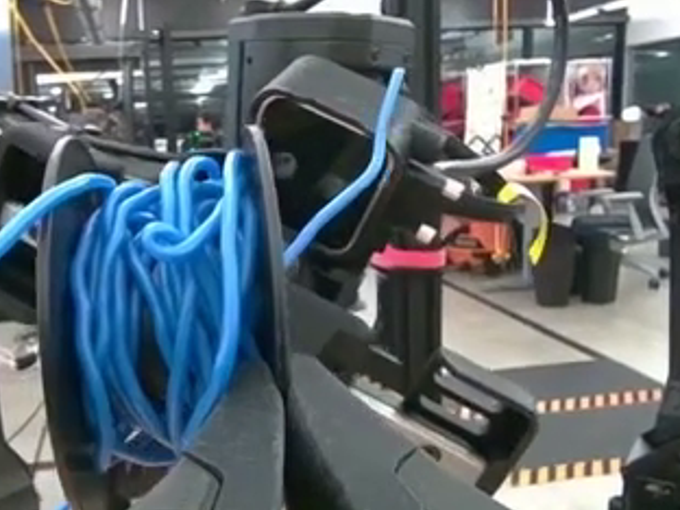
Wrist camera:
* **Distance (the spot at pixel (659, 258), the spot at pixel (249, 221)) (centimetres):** 515.4
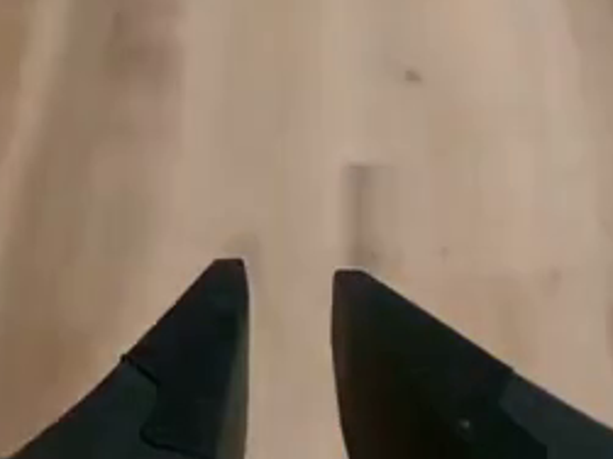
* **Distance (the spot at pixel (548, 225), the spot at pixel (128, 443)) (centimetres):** 38.8
